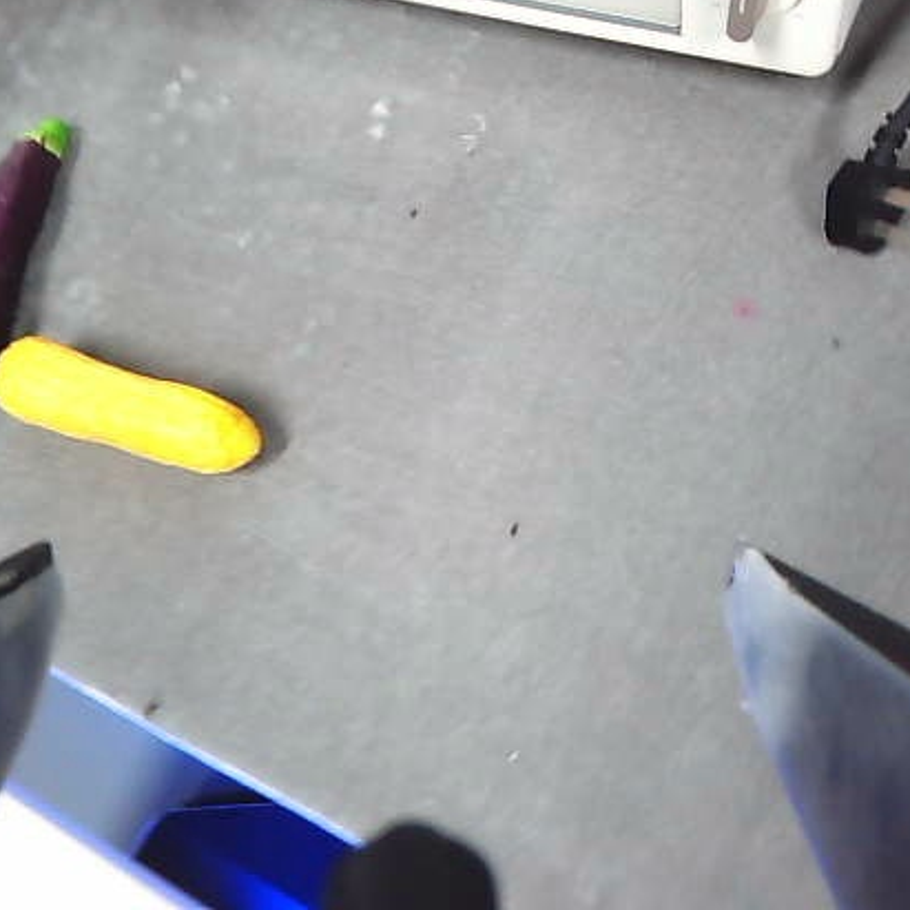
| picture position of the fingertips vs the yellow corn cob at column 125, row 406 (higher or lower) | lower |
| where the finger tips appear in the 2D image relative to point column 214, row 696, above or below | above |
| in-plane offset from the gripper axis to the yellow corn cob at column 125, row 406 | left 12 centimetres; down 10 centimetres |
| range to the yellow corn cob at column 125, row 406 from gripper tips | 32 centimetres |
